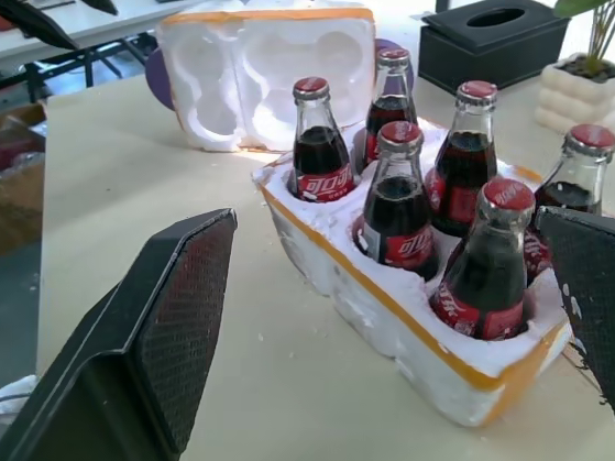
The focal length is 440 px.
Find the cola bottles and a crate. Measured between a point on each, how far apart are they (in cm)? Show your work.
Cola bottles: pixel (402, 211), depth ~ 28.3 cm
Crate: pixel (406, 317), depth ~ 27.2 cm
Offset in the image plane ~ 6.6 cm
Depth offset = 28.3 - 27.2 = 1.1 cm
Distance = sqrt(offset in the image plane**2 + depth offset**2) = sqrt(6.6**2 + 1.1**2) = 6.7 cm
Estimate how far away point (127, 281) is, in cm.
6.7
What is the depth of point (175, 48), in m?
0.497
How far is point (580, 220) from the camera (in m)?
0.086
